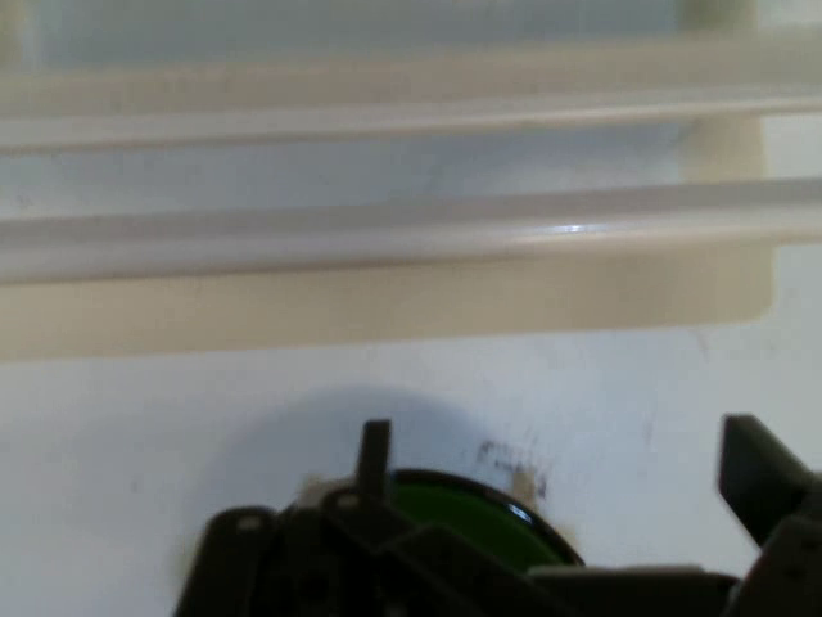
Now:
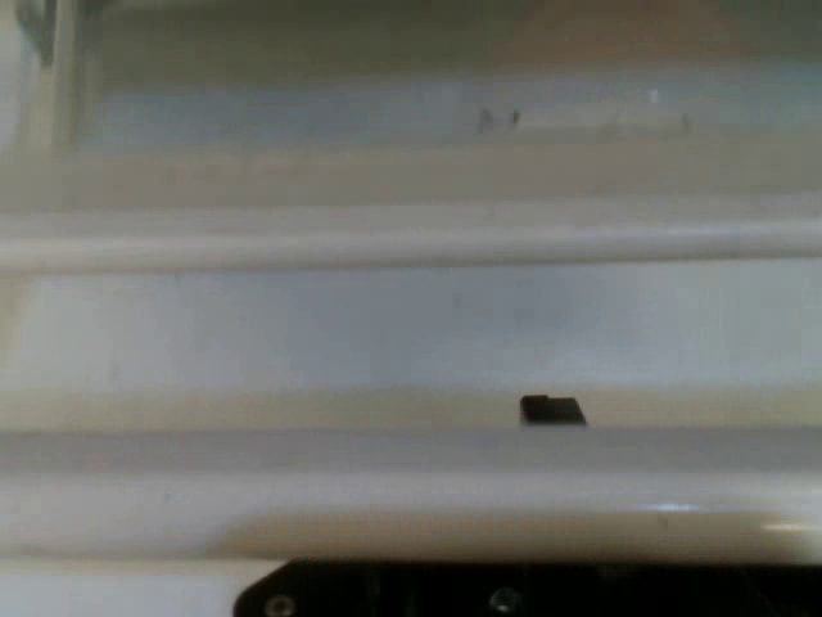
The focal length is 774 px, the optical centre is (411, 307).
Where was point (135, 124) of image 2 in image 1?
out of view
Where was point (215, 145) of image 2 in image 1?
out of view
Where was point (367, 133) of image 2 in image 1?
out of view
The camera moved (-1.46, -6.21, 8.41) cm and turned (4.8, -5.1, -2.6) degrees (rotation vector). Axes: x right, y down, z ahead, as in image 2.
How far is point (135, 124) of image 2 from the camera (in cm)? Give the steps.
Match in image 1: out of view, so can't triangulate
Estimated depth ≈ 34.2 cm
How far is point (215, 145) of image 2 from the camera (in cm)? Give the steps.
Match in image 1: out of view, so can't triangulate
Estimated depth ≈ 34.0 cm
